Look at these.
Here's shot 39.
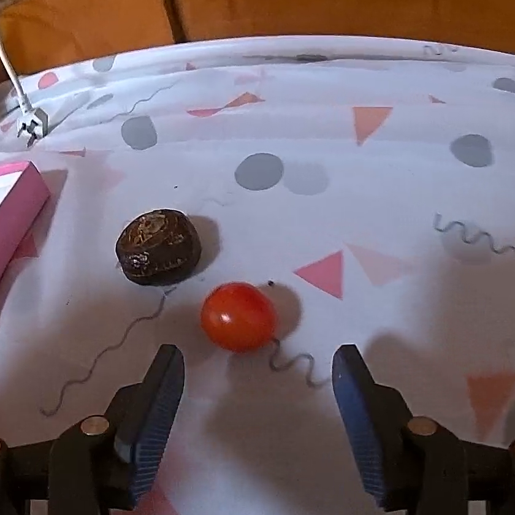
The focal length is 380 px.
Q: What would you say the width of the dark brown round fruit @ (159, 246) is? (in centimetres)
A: 4.1 centimetres.
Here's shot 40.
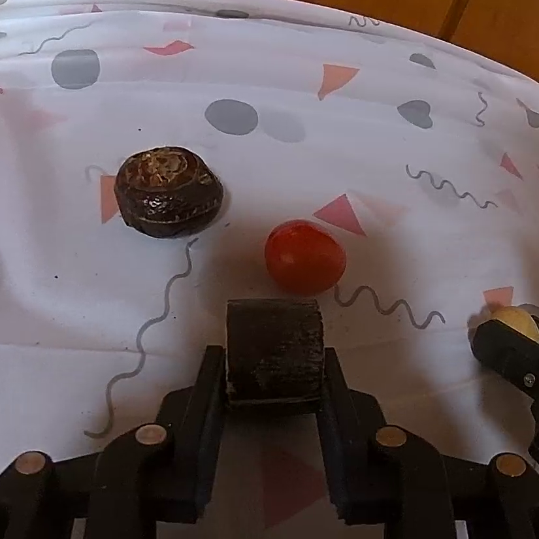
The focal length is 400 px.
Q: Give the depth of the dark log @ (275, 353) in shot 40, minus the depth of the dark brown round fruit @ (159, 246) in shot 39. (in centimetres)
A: -7.0 centimetres.
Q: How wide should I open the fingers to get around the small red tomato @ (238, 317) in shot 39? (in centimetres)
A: 3.0 centimetres.
